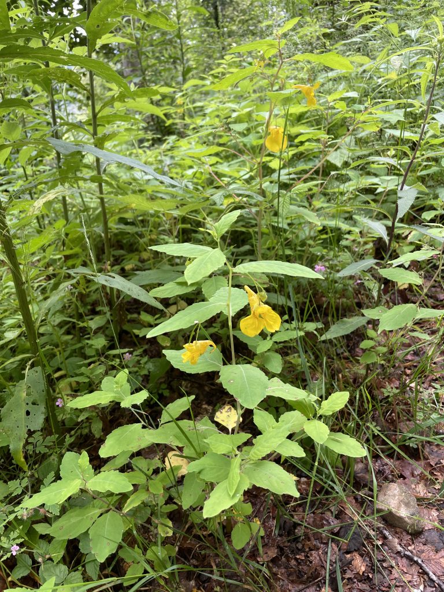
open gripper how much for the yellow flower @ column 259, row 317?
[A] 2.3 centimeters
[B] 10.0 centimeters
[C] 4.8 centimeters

A

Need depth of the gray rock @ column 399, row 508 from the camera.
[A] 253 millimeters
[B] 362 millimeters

B

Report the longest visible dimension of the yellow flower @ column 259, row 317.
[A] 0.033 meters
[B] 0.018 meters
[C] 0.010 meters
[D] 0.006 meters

A

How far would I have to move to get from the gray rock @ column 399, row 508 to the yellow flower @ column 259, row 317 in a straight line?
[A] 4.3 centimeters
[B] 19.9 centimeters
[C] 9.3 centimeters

B

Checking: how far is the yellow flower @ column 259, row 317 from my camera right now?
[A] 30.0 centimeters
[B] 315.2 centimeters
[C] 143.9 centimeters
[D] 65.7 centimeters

A

